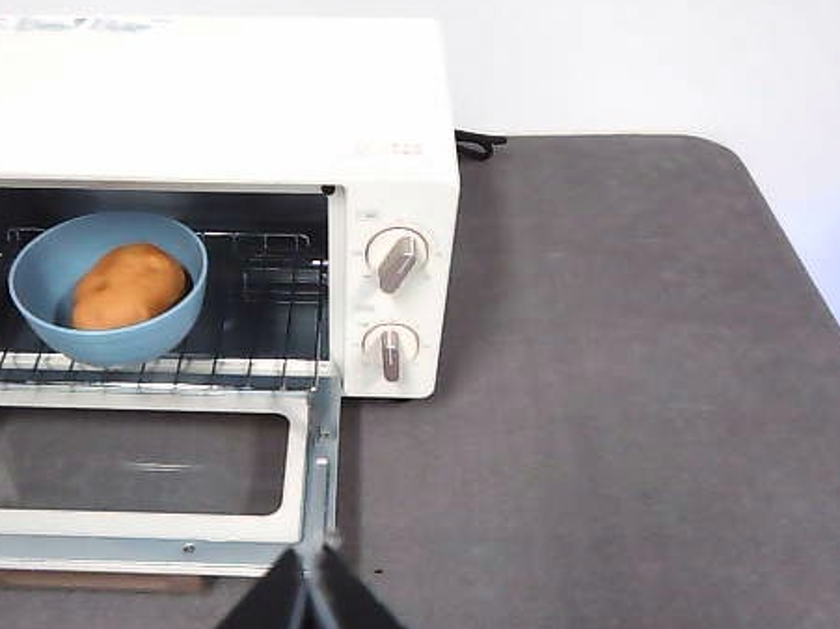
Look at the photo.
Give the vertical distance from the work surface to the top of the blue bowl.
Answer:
13.2 centimetres.
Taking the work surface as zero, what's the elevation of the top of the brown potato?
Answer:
12.0 centimetres.
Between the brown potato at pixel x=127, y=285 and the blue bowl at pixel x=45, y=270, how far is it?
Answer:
6.6 centimetres.
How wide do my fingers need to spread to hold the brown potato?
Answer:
7.2 centimetres.
